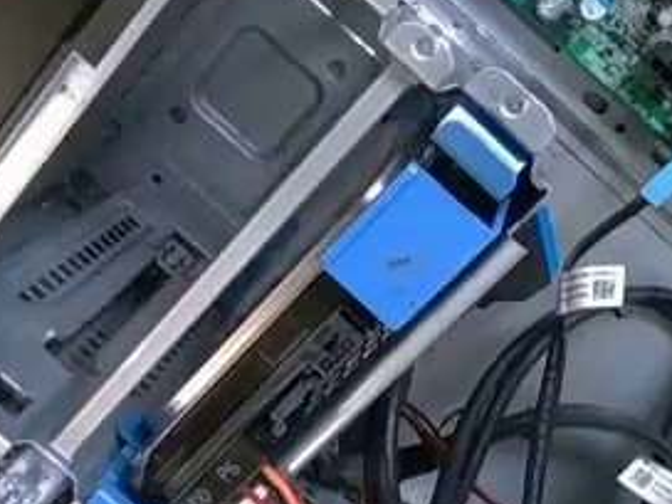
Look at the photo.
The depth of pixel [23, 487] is 21 cm.
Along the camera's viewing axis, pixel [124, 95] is 34 cm out.
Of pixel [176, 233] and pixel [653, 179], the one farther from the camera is pixel [176, 233].
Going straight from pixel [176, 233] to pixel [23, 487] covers 15 cm.
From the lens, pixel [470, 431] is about 30 cm away.
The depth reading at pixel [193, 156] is 35 cm.
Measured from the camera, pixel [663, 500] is 32 cm away.
